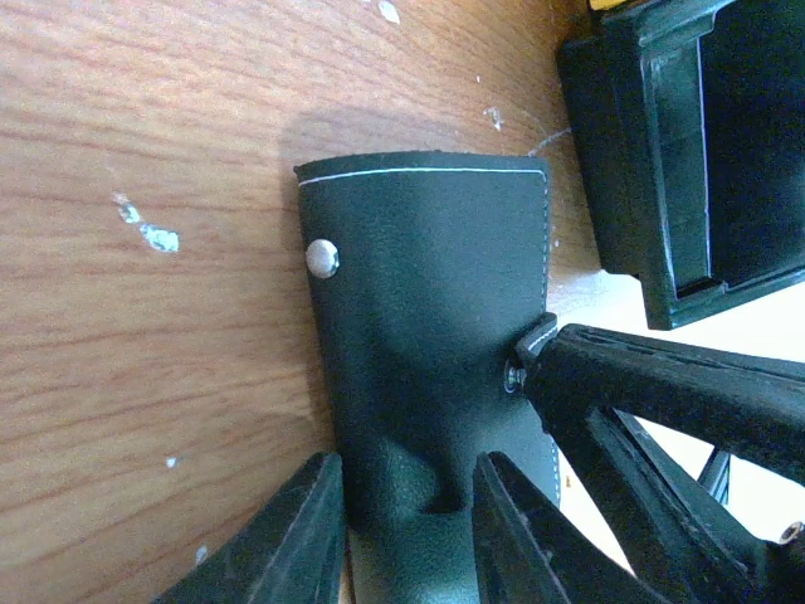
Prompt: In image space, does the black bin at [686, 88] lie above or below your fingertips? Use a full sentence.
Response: The black bin at [686, 88] appears above the fingertips in the photo.

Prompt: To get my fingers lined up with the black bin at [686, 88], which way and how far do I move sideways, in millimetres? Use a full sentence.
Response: To line the gripper up with the black bin at [686, 88], it needs to move 84 mm right.

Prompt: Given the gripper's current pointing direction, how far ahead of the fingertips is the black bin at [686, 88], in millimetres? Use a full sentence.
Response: Depth-wise, along the approach, the black bin at [686, 88] lies in front of the fingers by 90 mm.

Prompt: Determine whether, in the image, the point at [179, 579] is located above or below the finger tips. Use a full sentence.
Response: In the image, the point at [179, 579] is below the finger tips.

